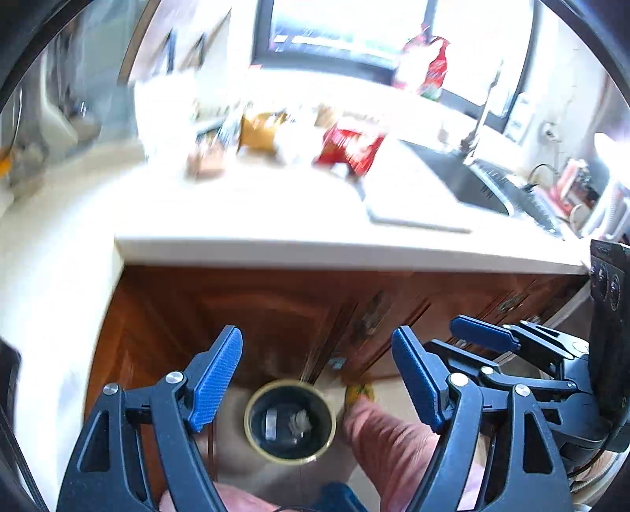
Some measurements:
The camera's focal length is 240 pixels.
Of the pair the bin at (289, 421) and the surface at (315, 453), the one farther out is the bin at (289, 421).
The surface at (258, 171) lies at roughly 29.5 cm from the camera.
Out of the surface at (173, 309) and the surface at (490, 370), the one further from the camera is the surface at (173, 309).
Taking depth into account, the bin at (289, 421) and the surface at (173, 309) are 61.6 cm apart.
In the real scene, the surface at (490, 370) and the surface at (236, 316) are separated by 32.7 cm, point to point.
